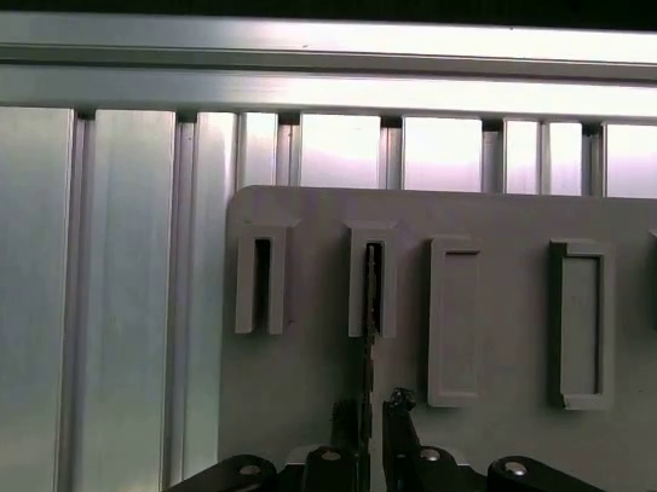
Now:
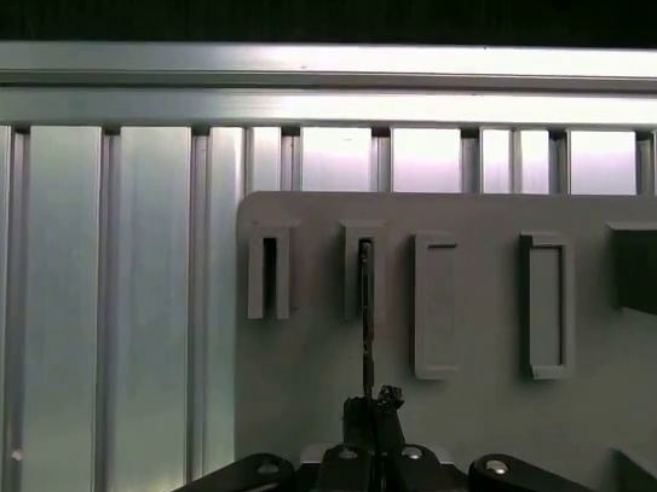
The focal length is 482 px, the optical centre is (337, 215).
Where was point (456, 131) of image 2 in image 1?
[477, 122]
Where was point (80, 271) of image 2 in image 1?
[46, 272]
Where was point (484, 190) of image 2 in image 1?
[508, 190]
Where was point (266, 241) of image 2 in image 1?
[259, 242]
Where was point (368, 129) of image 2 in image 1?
[377, 118]
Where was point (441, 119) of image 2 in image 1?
[460, 108]
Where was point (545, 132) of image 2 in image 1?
[578, 125]
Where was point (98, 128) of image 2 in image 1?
[70, 111]
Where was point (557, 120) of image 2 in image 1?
[592, 111]
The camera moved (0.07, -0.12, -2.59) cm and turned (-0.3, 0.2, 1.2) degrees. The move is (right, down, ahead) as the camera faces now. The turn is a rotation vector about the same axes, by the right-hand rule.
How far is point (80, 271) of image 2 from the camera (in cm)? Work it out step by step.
Same point in image 1: (46, 272)
Lens distortion: small
Without the rotation = (46, 272) rotated by (0.3, -0.2, -1.2) degrees = (45, 276)
Shift in x = 45 - 80 = -35 px
Pixels from centre = 45 - 337 = -292 px
Depth = (focal length * move right - pixels from centre * move ahead) / shift = (482 * 0.07 - (-292) * (-2.59)) / (-35) = (33.74 - 756.28) / (-35) = -722.54 / (-35) = 20.6 cm
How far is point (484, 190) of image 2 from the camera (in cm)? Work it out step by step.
Same point in image 1: (508, 190)
Lens distortion: small
Without the rotation = (508, 190) rotated by (0.3, -0.2, -1.2) degrees = (506, 184)
Shift in x = 506 - 484 = 22 px
Pixels from centre = 506 - 337 = 169 px
Depth = (focal length * move right - pixels from centre * move ahead) / shift = (482 * 0.07 - 169 * (-2.59)) / 22 = (33.74 - (-437.71)) / 22 = 471.45 / 22 = 21.4 cm
